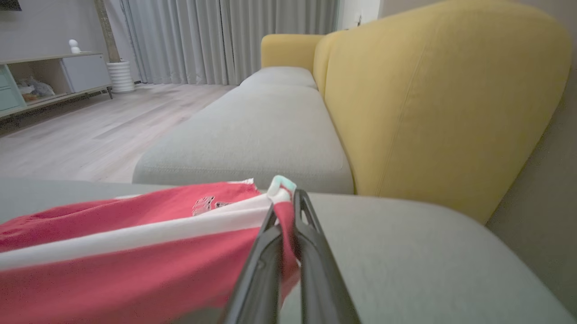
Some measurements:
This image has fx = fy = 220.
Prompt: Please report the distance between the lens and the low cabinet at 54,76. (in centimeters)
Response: Roughly 200.7 centimeters.

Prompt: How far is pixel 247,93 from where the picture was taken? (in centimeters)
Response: Estimated at 109.9 centimeters.

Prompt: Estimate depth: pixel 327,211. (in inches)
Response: The depth is 13.3 inches.

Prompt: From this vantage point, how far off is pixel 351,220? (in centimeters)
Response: About 32.1 centimeters.

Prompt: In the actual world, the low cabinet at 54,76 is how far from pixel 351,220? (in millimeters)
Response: Just about 3062 millimeters.

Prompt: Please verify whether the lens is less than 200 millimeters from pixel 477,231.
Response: no

